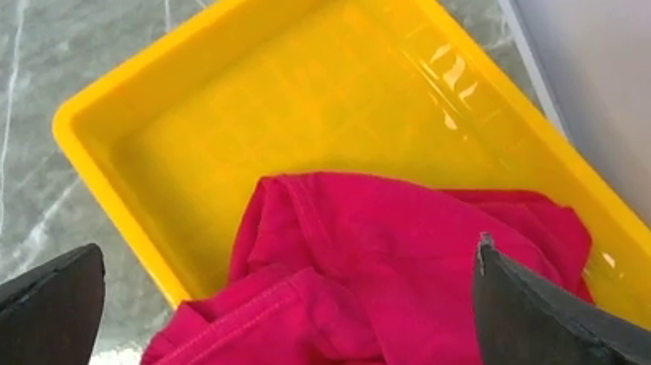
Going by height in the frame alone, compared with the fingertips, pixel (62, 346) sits lower.
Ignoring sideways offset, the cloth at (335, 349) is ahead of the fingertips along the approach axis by 6 centimetres.
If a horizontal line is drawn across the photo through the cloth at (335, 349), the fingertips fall above it.
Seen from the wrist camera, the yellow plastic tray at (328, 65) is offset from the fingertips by 2 centimetres right.
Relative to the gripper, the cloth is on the right.
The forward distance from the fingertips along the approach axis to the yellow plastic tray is 28 centimetres.
